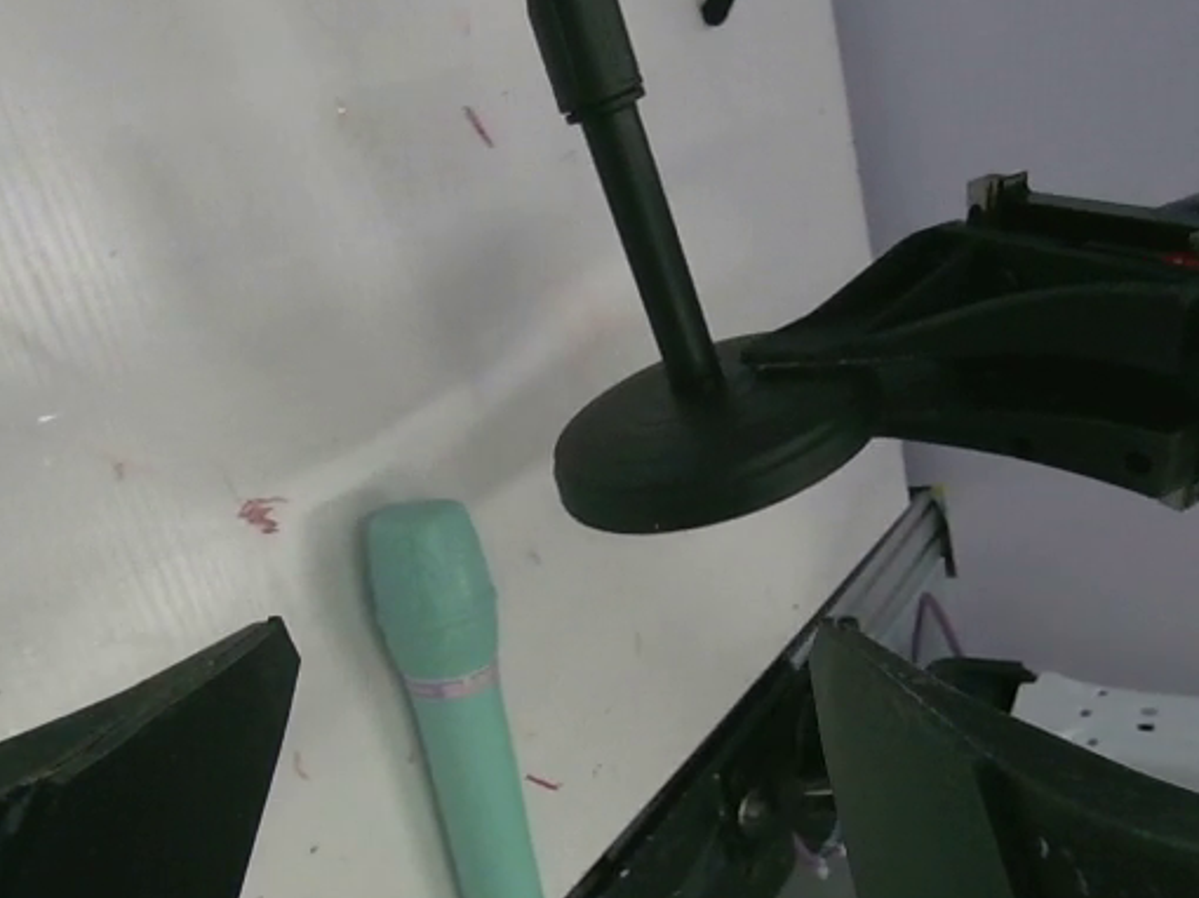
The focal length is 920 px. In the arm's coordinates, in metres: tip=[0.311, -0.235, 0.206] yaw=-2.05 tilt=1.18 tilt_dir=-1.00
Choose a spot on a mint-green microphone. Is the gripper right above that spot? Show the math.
Mint-green microphone: at (429, 572)
Spot straight below the gripper: (74, 615)
Gap right in the image ≈ 0.103 m
Gap up in the image ≈ 0.013 m
Image right, in the arm's axes = (cos(yaw), sin(yaw)) = (cos(-2.05), sin(-2.05)) = (-0.461, -0.887)
Image up, in the arm's axes = (-sin(yaw), cos(yaw)) = (0.887, -0.461)
Move = gap right × image right + gap up × image up = 0.103 × (-0.461, -0.887) + 0.013 × (0.887, -0.461) = (-0.036, -0.097) m
New position = tip + move = (0.311, -0.235) + (-0.036, -0.097) = (0.275, -0.332) m
Distance to move = √((-0.036)² + (-0.097)²) = 0.103 m
Lined up (within 0.02 m)? 0.103 ≥ 0.02, so no
